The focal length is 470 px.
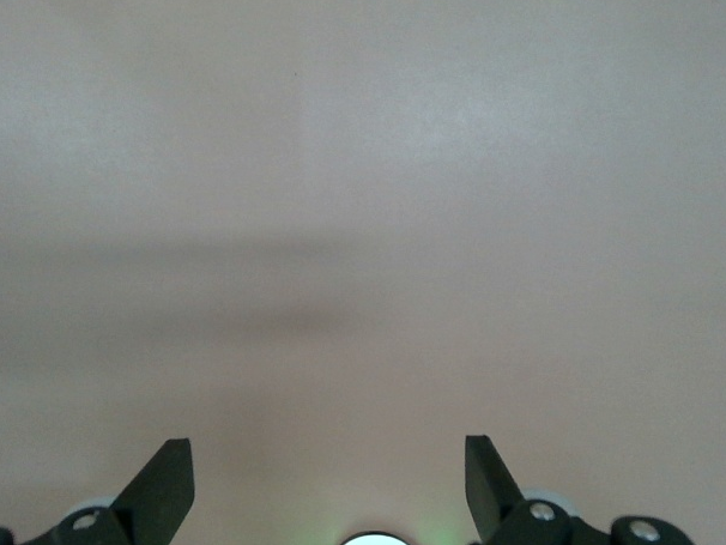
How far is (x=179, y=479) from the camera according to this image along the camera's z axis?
138mm

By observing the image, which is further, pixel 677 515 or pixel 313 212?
pixel 677 515

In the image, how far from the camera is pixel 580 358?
25.46 inches

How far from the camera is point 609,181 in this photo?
1.944ft

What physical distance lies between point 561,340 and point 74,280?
686 millimetres

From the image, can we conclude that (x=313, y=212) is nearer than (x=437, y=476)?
Yes

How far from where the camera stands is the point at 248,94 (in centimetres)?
58.3

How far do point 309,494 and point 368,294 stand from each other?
13.09 inches

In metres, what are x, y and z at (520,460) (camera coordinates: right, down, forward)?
(0.234, 0.279, 0.685)

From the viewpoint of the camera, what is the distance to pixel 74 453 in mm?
703

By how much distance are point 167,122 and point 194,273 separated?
0.659 ft

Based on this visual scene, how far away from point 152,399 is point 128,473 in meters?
0.137

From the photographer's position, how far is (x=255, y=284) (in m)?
0.638

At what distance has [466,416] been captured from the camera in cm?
67.1

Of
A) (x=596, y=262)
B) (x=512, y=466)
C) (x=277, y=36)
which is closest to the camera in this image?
(x=277, y=36)

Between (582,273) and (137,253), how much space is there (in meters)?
0.606

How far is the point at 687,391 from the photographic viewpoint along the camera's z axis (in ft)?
2.132

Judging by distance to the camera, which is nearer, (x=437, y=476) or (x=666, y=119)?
(x=666, y=119)

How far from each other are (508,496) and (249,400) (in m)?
0.613

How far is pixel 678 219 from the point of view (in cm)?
59.9

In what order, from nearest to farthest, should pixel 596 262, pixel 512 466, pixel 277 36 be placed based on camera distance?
pixel 277 36 < pixel 596 262 < pixel 512 466

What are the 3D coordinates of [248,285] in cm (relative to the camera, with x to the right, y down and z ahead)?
(-15.8, 1.8, 63.9)

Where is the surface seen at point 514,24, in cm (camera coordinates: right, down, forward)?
(18.2, -29.8, 55.5)
